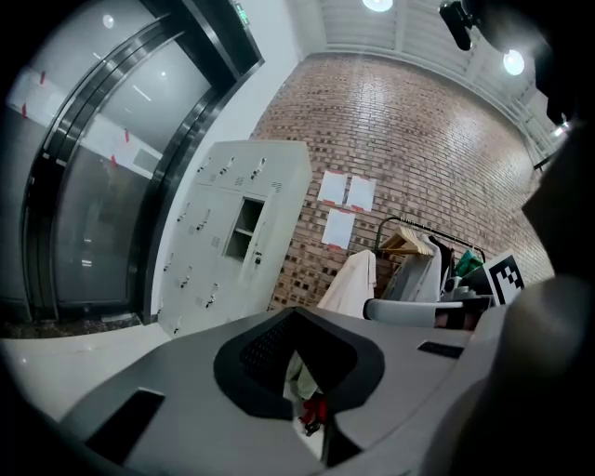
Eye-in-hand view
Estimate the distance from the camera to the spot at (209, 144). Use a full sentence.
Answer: From the viewpoint of this photo, the spot at (209, 144) is 107.0 centimetres away.
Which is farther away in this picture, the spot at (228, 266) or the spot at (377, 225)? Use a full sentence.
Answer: Given the spot at (228, 266) and the spot at (377, 225), the farther one from the lens is the spot at (377, 225).
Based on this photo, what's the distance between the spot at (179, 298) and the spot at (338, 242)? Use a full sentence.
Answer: The distance from the spot at (179, 298) to the spot at (338, 242) is 135.5 centimetres.
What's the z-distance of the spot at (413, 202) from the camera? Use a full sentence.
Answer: The camera is separated from the spot at (413, 202) by 101.4 centimetres.
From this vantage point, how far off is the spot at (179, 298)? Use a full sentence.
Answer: The distance between the lens and the spot at (179, 298) is 86.2 centimetres.
